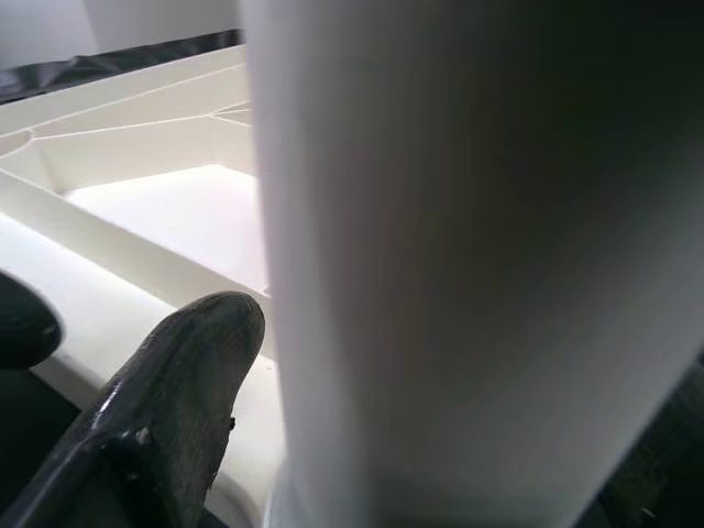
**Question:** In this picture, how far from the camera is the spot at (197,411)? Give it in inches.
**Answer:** 2.7 in

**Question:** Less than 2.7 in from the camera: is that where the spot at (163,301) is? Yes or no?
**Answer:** no

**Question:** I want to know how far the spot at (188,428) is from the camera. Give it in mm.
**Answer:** 65 mm

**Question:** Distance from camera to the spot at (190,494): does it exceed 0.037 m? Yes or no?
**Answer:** yes

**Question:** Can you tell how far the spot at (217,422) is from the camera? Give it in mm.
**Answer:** 73 mm

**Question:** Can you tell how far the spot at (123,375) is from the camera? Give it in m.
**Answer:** 0.064 m

